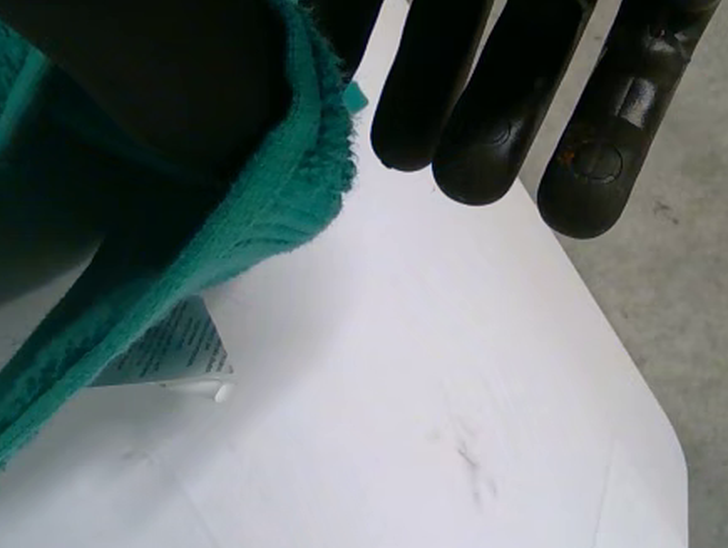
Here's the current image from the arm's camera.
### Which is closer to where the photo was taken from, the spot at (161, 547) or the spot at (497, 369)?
The spot at (161, 547)

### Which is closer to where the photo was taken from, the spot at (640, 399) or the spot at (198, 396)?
The spot at (198, 396)

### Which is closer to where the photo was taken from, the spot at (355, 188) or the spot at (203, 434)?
The spot at (203, 434)

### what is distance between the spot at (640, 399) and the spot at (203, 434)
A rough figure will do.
531 millimetres

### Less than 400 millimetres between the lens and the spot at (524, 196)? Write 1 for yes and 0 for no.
0

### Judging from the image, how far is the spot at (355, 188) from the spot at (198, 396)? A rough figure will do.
190 millimetres

